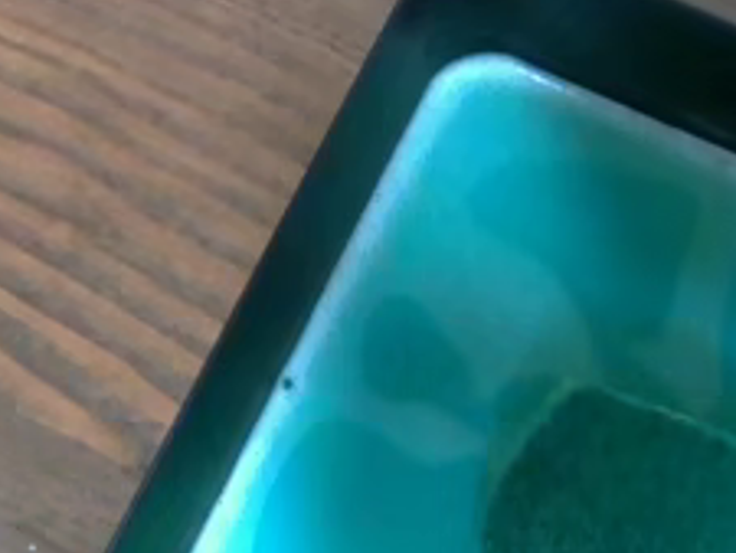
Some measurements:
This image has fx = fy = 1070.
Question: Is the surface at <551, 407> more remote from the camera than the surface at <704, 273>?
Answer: no

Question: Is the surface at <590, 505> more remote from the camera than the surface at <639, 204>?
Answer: no

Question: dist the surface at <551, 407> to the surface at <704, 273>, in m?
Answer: about 0.059 metres

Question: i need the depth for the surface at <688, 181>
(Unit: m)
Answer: about 0.241 metres

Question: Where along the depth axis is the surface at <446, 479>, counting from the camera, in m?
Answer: about 0.221 metres

